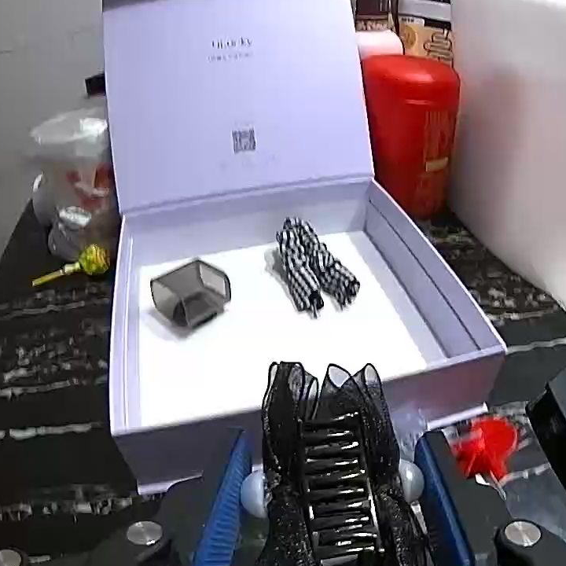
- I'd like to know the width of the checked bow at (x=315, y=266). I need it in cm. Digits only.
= 4.5
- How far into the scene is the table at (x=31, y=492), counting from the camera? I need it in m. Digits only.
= 0.245
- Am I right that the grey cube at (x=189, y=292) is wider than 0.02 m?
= Yes.
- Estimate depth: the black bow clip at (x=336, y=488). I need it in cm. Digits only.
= 10.1
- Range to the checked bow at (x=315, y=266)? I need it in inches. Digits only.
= 15.1
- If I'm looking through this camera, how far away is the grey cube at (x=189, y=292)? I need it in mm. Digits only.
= 332
